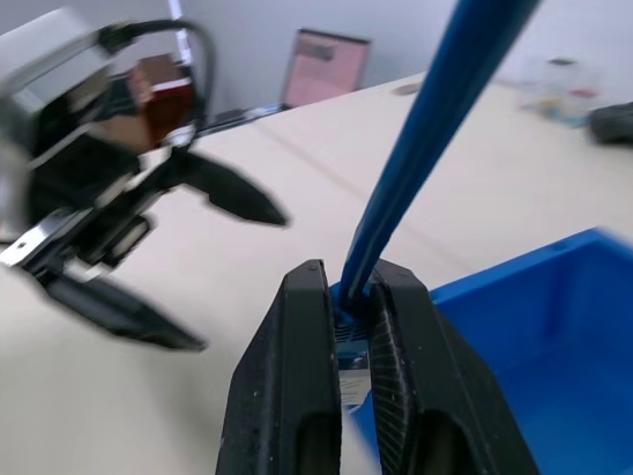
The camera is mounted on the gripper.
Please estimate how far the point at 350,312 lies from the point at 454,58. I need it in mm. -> 51mm
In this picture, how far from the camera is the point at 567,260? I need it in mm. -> 260mm
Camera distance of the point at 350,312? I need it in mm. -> 87mm
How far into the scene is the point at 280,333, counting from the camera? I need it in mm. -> 69mm
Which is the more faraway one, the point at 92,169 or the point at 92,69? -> The point at 92,169
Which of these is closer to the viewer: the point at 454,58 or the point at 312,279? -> The point at 454,58
